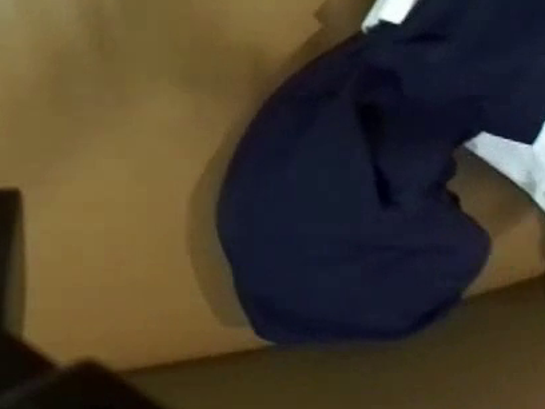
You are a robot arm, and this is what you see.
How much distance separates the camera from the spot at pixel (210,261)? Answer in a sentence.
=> I'd estimate 76.6 centimeters.
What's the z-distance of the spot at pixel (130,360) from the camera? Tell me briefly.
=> 80.9 centimeters or so.
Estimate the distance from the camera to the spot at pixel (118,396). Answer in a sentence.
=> The spot at pixel (118,396) sits about 9.4 centimeters away.
